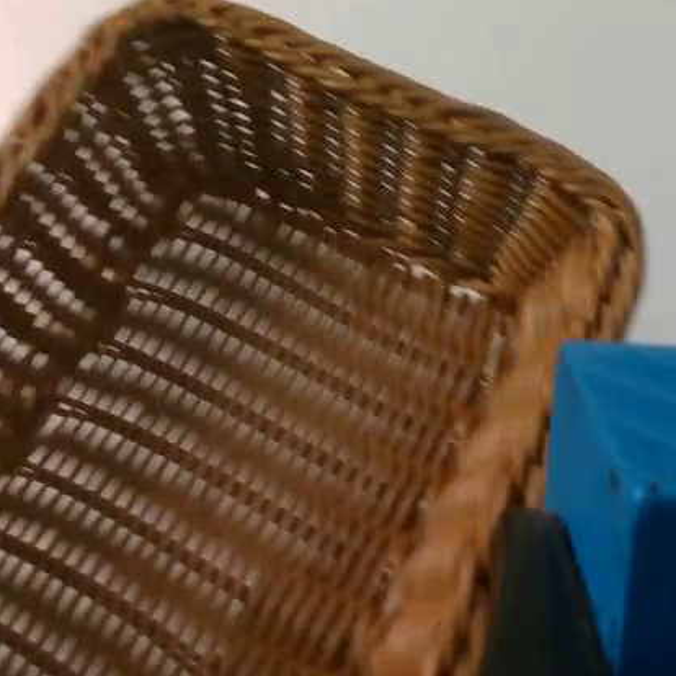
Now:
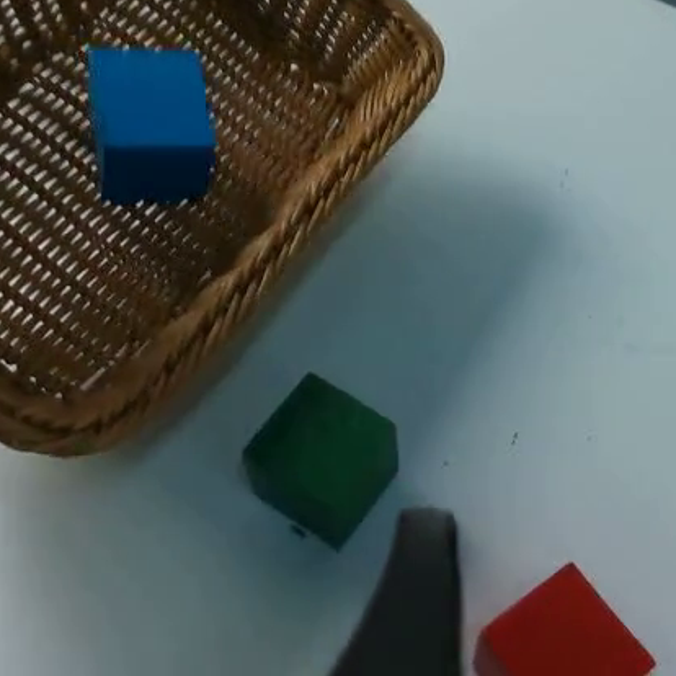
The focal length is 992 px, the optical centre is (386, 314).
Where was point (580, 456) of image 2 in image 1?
hidden
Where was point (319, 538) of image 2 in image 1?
out of view
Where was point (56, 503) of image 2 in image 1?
out of view
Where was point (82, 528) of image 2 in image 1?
out of view
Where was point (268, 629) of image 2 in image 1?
out of view
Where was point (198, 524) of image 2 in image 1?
out of view
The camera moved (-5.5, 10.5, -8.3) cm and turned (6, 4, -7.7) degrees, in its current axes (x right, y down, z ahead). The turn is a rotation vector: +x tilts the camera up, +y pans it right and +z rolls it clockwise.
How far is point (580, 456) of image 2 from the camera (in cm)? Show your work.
Match in image 1: hidden, so can't triangulate
Estimated depth ~ 48.1 cm
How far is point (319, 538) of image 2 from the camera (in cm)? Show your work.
Match in image 1: out of view, so can't triangulate
Estimated depth ~ 45.8 cm
